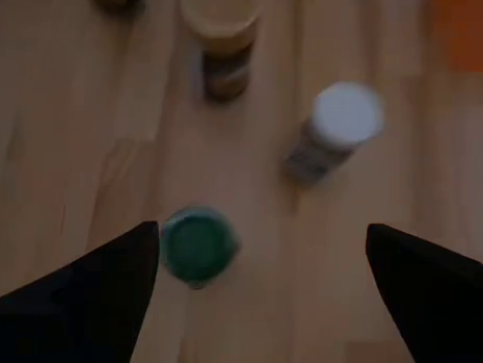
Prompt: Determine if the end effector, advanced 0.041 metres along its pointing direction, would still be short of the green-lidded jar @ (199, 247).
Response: Yes.

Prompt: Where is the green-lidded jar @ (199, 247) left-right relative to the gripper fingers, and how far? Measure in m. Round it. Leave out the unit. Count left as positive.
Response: 0.03

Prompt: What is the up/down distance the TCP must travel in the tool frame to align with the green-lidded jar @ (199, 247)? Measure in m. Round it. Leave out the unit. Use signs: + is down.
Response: 0.05

